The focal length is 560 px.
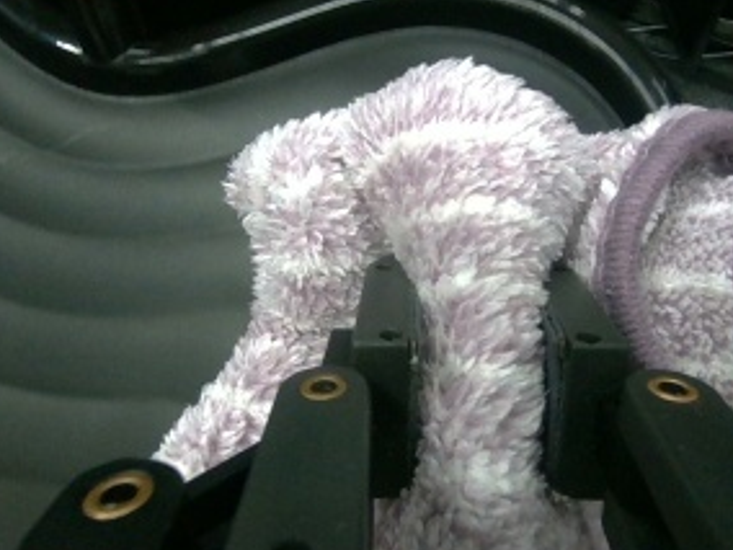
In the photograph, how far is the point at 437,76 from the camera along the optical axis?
11.7cm

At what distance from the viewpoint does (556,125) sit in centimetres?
10.5

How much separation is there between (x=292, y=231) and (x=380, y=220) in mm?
20

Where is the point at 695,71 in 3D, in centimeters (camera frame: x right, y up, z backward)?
(92.5, 57.4, -150.2)

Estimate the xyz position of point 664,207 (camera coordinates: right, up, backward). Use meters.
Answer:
(0.063, 0.014, -0.114)

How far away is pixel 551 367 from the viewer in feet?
0.27

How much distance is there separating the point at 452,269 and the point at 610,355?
0.03 meters

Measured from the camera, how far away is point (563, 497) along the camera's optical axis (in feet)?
0.27

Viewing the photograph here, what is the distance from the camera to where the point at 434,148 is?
0.10 m

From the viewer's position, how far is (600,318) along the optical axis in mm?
81

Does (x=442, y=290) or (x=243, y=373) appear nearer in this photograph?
(x=442, y=290)

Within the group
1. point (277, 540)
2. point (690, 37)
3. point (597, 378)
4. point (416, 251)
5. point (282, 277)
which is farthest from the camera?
point (690, 37)

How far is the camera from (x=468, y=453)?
0.08 metres

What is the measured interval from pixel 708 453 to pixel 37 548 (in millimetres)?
68

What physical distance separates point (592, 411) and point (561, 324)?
13mm

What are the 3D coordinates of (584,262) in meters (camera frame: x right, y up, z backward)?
(0.042, 0.002, -0.105)

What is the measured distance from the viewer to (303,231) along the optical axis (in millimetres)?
118

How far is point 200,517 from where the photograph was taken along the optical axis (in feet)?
0.21

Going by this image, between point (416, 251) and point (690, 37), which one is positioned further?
point (690, 37)

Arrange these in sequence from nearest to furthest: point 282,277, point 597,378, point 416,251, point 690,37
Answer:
point 597,378 → point 416,251 → point 282,277 → point 690,37

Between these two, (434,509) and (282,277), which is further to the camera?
(282,277)

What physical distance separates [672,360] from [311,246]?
0.08 metres
